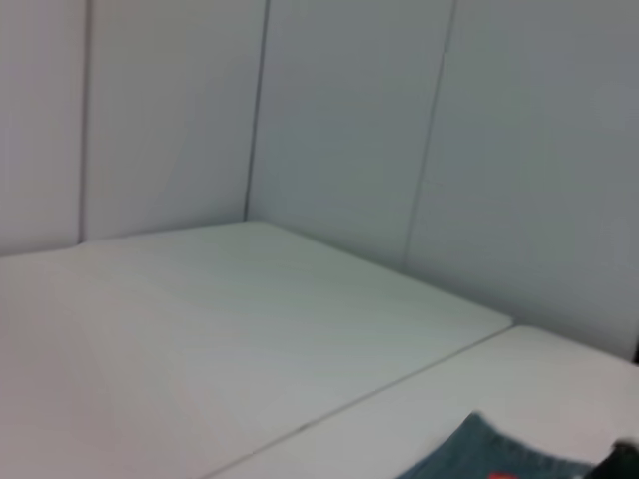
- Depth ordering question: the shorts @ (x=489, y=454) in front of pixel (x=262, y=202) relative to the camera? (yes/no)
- Yes.
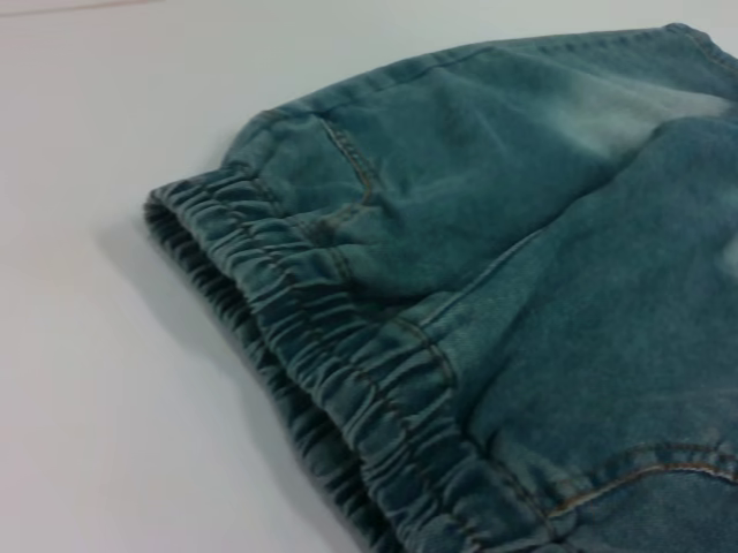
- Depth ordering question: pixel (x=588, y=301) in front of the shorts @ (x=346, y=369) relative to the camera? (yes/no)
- No.
